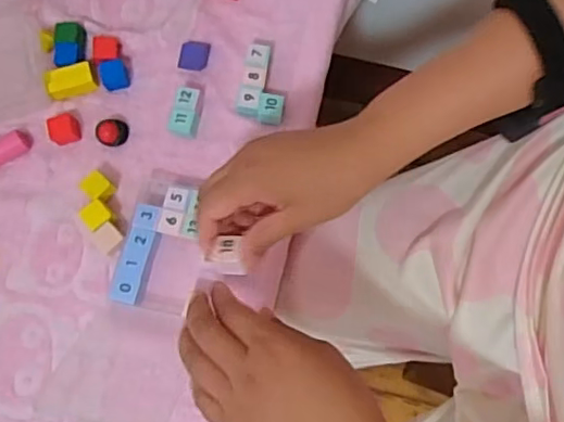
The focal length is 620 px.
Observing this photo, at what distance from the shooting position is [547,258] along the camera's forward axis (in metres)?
0.439

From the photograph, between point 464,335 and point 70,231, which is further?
point 70,231

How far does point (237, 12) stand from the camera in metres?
0.595

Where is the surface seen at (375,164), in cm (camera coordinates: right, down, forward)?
(6.0, -3.0, 39.9)

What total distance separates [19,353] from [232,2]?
14.37 inches

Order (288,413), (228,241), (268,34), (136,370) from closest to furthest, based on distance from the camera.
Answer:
(288,413) → (228,241) → (136,370) → (268,34)

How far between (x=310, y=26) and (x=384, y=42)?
0.299 meters

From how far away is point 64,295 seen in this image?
0.552 meters

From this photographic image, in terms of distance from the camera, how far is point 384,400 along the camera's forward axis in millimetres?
1002

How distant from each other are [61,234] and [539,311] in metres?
0.400

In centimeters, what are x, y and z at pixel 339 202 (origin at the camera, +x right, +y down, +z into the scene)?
(3.8, -0.6, 40.9)

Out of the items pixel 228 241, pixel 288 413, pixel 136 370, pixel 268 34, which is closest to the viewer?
pixel 288 413

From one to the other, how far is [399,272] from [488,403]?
120mm

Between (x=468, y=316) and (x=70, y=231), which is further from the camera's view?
(x=70, y=231)

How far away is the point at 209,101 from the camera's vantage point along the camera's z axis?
1.888ft

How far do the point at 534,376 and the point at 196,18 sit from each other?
427 mm

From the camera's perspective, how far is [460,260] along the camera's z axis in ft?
1.550

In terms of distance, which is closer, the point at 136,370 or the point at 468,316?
the point at 468,316

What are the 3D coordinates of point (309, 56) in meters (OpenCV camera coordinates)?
(0.025, -0.144, 0.577)

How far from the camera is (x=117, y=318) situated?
0.534 metres

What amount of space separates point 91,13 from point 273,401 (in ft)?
1.382

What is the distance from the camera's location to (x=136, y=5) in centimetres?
60.4

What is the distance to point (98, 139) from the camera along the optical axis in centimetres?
57.2
